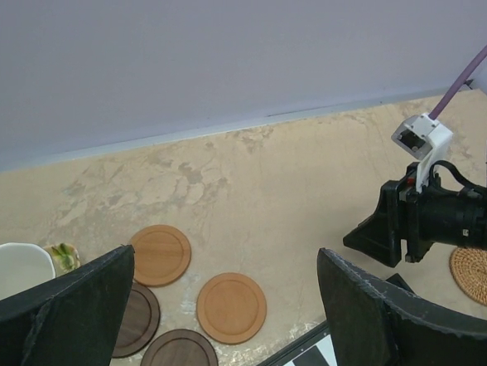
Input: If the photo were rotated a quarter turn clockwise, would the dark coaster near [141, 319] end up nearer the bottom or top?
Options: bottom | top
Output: top
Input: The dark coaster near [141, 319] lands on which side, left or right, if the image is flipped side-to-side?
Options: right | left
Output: right
